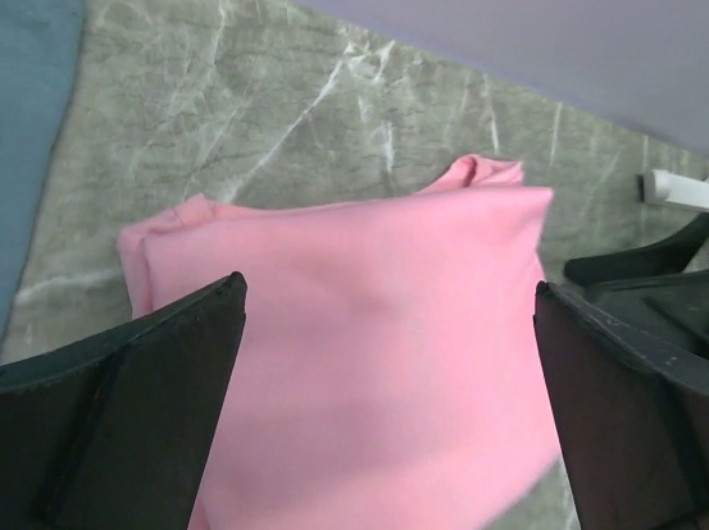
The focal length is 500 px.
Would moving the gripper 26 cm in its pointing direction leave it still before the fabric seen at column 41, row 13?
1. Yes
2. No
2. No
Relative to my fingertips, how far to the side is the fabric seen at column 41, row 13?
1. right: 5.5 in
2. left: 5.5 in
2. left: 5.5 in
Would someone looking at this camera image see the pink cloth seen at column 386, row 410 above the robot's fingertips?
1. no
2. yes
1. no
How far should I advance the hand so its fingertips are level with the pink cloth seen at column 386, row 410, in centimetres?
0.8 cm
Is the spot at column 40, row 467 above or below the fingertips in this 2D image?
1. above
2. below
2. below
